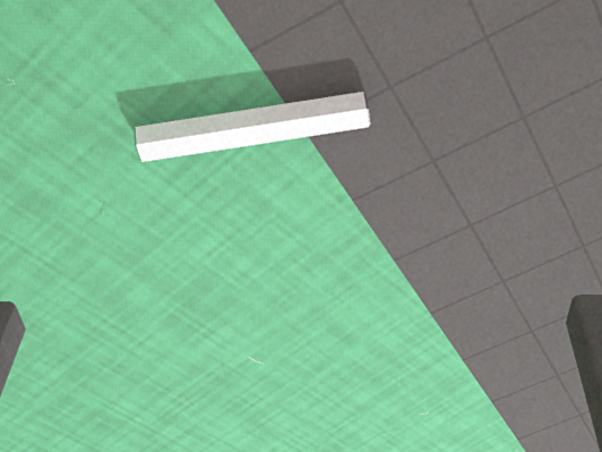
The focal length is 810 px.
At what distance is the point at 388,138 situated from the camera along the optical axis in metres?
0.195

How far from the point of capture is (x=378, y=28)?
0.177 m

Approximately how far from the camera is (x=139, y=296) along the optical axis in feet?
0.734

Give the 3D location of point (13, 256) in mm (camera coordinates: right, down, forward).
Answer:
(-74, 8, 213)

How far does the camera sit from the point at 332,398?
0.838 feet

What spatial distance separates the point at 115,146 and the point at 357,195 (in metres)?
0.060

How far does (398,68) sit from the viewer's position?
0.602ft

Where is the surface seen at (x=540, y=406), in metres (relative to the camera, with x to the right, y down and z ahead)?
(0.079, 0.060, 0.264)

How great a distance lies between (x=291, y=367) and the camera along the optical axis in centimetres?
24.5

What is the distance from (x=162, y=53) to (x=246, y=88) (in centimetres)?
2.0

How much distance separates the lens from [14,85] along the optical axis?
0.182m

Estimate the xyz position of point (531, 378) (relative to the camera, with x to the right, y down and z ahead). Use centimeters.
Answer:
(7.4, 4.9, 25.5)

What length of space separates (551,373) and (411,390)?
0.148 feet

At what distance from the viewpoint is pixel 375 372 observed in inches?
9.79

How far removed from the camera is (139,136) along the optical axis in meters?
0.184
